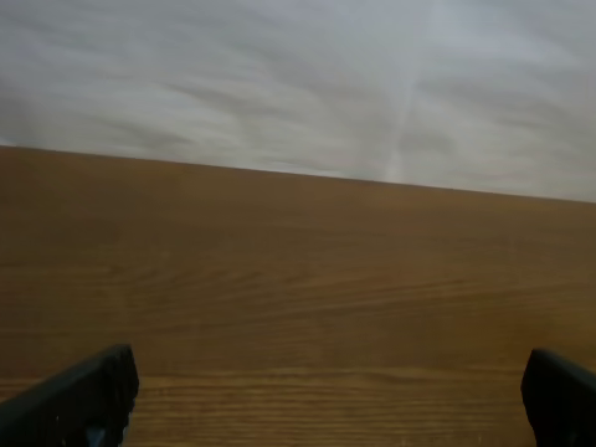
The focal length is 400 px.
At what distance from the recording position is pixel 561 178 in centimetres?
71.3

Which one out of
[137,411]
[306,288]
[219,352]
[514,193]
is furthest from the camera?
[514,193]

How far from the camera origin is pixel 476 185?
0.70 meters

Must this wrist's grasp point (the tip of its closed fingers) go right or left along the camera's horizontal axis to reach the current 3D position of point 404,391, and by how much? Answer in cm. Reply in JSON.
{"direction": "right", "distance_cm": 7.6}

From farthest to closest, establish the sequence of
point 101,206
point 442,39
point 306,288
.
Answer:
point 442,39
point 101,206
point 306,288

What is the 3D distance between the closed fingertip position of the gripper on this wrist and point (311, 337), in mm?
257

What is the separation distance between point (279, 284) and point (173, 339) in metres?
0.12

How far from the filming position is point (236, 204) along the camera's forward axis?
53.2cm

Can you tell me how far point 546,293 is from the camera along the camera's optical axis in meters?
0.45

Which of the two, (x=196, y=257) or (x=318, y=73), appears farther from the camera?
(x=318, y=73)

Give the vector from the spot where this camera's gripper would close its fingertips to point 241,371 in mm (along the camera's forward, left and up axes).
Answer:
(209, 49, -76)

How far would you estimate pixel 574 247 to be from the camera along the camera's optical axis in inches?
22.33

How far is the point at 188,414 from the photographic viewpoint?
0.27 m

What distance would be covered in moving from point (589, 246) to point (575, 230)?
5.0 centimetres

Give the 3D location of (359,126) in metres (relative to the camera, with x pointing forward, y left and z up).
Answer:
(0.620, -0.096, 0.151)

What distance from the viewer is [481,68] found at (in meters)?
0.59

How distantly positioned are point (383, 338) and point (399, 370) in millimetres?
36

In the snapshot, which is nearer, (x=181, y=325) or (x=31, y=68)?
(x=181, y=325)

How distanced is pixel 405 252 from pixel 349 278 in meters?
0.10

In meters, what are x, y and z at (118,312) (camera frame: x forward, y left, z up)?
(0.342, 0.147, -0.073)

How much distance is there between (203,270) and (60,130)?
34.0cm

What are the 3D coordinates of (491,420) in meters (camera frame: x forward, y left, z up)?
(0.293, -0.146, -0.149)

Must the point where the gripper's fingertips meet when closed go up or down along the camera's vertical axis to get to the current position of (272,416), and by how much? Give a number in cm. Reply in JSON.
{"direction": "down", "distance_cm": 9.6}

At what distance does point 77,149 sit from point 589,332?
686 millimetres

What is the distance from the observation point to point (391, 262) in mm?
464

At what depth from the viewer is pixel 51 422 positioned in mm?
76

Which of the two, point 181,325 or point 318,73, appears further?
point 318,73
